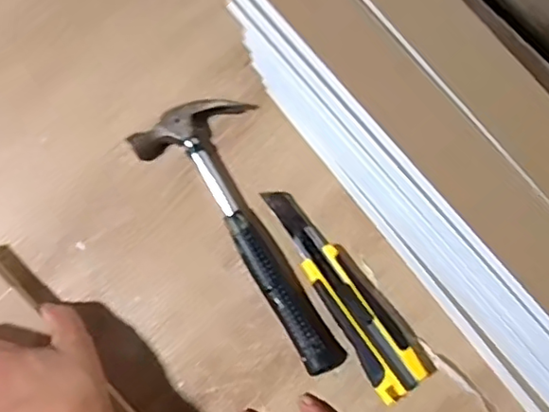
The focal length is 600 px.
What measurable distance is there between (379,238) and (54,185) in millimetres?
259

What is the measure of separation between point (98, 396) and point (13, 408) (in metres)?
0.05

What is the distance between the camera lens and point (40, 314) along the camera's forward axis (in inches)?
16.51

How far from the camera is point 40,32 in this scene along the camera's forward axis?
47.7 cm

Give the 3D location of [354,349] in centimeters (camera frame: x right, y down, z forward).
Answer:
(6.0, 10.8, 46.0)

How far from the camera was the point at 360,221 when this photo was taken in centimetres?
48.9

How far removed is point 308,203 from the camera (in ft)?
1.59

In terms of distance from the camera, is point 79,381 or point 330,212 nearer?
point 79,381

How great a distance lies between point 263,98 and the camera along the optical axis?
49.1cm

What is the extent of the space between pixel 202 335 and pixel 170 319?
0.03 meters

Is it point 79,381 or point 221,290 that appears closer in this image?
point 79,381

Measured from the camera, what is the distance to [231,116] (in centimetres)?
48.9

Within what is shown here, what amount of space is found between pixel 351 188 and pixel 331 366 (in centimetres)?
13.6

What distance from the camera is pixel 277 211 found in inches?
18.56

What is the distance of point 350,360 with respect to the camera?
18.24 inches

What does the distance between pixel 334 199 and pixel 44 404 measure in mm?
262

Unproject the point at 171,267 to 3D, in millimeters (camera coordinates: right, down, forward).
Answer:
(-79, 48, 460)

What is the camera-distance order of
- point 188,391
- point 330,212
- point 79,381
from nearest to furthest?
point 79,381, point 188,391, point 330,212

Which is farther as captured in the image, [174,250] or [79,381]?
[174,250]

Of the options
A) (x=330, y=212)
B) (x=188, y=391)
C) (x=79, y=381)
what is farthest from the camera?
(x=330, y=212)

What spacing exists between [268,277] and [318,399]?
0.10 m

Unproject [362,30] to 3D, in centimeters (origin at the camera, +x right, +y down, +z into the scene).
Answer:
(5.5, -11.0, 38.3)

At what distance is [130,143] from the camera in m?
0.46
